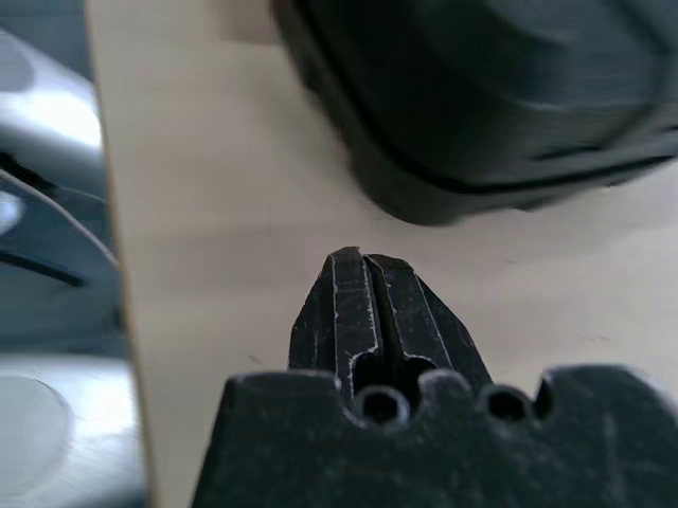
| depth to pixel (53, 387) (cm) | 25.4 |
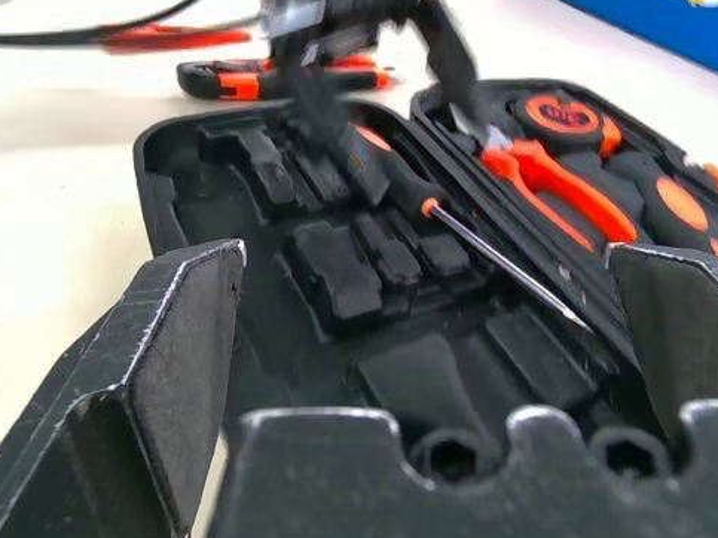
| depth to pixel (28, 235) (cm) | 25.5 |
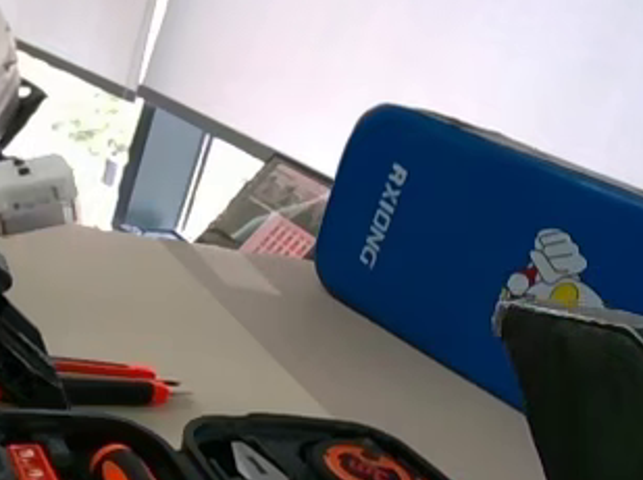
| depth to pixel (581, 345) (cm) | 8.6 |
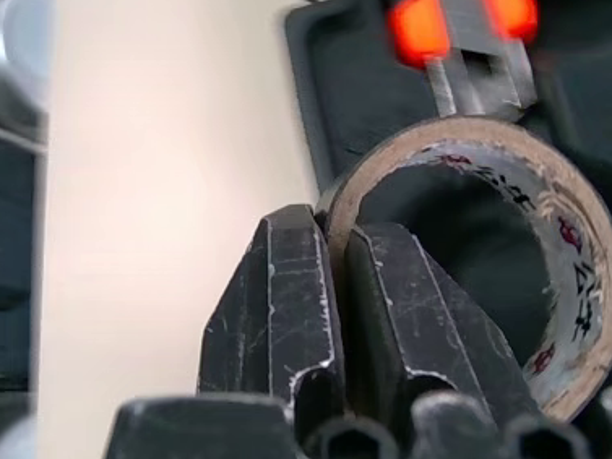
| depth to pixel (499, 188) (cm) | 11.2 |
